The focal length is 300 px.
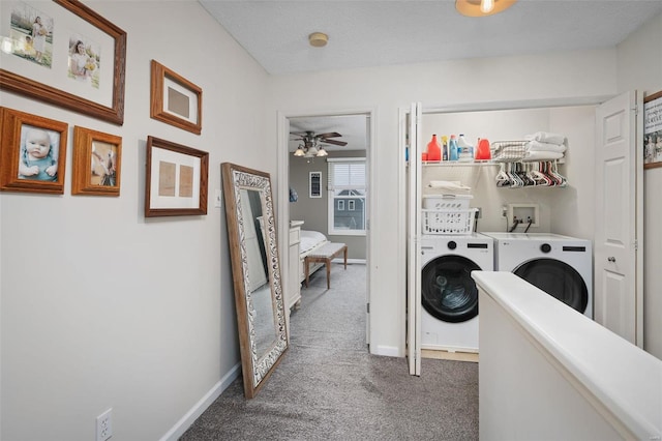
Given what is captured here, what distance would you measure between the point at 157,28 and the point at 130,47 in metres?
0.23

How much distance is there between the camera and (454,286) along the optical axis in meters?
2.70

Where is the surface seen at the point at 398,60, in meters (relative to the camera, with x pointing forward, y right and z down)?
(2.50, 0.56, -1.32)

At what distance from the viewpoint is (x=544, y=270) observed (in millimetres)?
2525

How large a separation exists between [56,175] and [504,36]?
2706mm

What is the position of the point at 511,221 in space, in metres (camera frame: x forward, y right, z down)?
(3.15, 1.88, 0.01)

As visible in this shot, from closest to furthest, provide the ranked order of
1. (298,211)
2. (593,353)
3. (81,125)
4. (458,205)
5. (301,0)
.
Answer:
(593,353) < (81,125) < (301,0) < (458,205) < (298,211)

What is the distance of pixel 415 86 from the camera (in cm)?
255

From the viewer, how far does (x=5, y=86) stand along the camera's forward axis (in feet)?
2.93

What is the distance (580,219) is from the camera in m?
2.64

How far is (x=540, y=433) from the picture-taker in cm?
83

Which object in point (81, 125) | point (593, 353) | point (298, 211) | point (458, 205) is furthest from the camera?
point (298, 211)

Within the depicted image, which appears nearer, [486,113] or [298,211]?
[486,113]

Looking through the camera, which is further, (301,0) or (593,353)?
(301,0)

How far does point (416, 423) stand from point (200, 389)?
1.32 meters

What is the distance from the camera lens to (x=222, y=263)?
2082 mm

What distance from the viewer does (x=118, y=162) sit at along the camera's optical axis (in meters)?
1.27

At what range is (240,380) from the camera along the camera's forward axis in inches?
88.1

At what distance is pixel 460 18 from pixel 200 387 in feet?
9.35

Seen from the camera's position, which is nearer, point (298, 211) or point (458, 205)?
point (458, 205)

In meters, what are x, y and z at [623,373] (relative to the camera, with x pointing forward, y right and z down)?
(0.57, 0.55, 0.29)

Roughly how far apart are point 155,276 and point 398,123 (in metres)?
2.09

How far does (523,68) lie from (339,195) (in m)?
4.81
